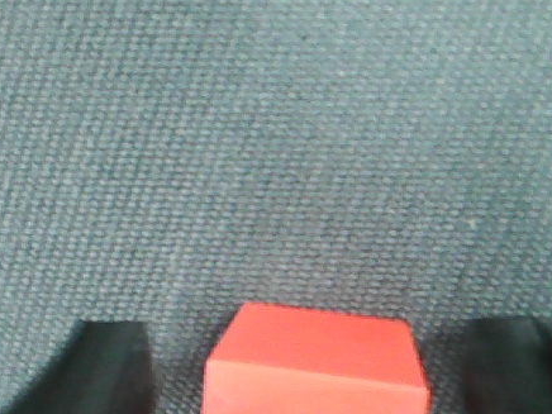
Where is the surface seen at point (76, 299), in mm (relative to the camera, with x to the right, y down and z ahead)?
(-40, 19, 128)

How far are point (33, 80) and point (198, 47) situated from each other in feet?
0.11

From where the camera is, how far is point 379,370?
0.10 m

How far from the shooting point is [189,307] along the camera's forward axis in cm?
12.4

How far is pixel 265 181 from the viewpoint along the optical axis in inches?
4.73

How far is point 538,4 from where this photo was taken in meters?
0.11

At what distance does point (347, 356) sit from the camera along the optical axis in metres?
0.10

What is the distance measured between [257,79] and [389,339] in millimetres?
53

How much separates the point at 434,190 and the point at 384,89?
0.02 meters

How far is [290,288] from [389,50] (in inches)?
1.92

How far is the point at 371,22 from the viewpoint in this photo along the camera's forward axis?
114 mm

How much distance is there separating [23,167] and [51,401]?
54mm

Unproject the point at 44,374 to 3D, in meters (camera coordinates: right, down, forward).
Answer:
(-0.034, 0.025, 0.096)

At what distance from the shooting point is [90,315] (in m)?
0.13

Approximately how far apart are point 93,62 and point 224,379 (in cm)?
6.6

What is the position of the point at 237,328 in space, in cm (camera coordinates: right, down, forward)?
(-0.7, 2.1, 11.0)

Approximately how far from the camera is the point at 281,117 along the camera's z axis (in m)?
0.12

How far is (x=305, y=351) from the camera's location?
10.2 cm
